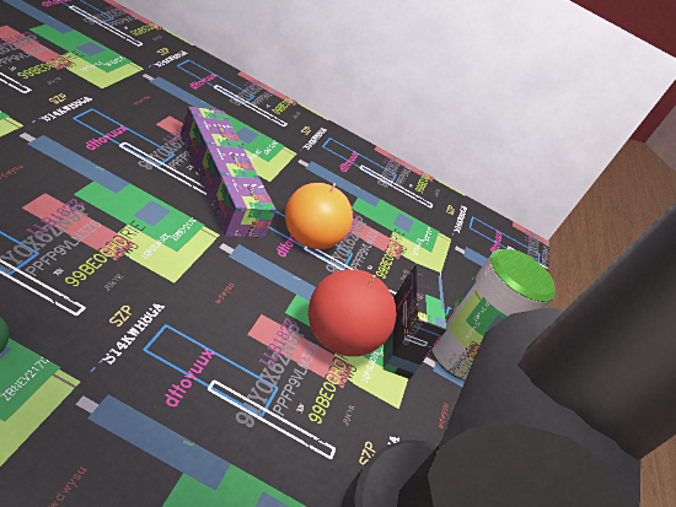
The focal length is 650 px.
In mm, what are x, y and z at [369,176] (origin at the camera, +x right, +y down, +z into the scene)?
(42, -103, 858)

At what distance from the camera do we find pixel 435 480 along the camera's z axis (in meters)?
0.35

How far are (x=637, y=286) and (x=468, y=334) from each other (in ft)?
0.98

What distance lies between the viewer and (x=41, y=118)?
663mm

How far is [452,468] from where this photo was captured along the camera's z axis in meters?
0.34

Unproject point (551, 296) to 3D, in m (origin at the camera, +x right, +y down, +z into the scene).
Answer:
(0.186, 0.038, 0.566)

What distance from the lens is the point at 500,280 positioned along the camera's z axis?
0.56m

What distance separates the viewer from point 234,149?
69.6cm

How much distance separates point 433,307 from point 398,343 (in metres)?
0.04

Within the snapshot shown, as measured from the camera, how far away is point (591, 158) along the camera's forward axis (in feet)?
2.98

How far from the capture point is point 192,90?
33.00 inches

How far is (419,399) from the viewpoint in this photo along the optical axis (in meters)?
0.58

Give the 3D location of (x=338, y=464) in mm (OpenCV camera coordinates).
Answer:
(1, 161, 490)

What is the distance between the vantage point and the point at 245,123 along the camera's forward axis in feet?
2.72
